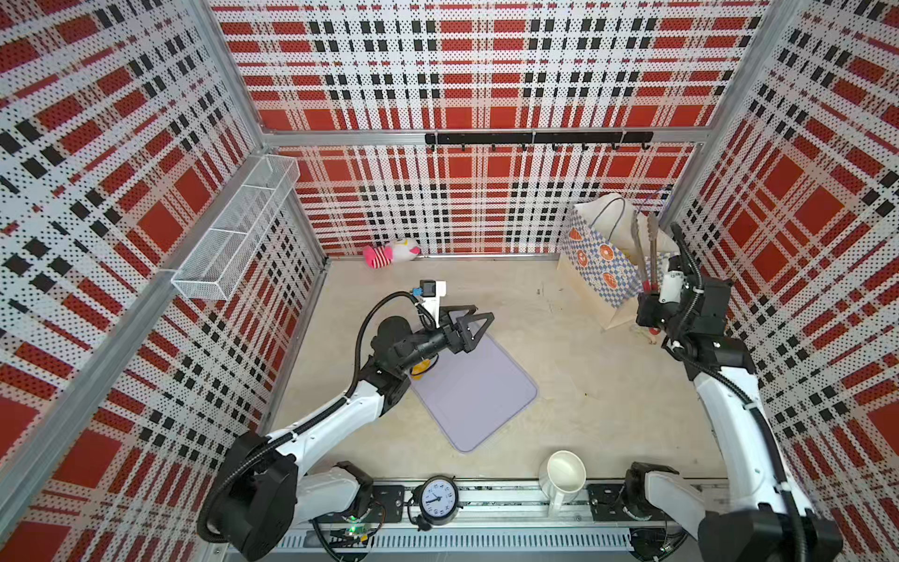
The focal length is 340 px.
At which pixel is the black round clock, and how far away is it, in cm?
(435, 502), 72.8 cm
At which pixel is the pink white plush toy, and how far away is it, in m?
(405, 249), 1.160 m
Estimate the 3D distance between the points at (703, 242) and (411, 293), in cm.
84.7
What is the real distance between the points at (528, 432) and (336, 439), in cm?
50.5
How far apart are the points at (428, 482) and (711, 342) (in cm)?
61.3
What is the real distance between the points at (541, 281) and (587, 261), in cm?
21.0
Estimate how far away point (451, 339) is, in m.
0.642
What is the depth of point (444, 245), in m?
1.268
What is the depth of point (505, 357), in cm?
97.1
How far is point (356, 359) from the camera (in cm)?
61.8
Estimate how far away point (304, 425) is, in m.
0.474
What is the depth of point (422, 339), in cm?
65.2
